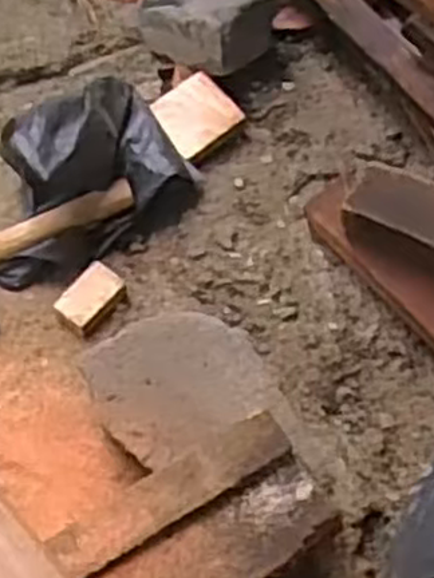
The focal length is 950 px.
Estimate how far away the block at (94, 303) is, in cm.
87.9
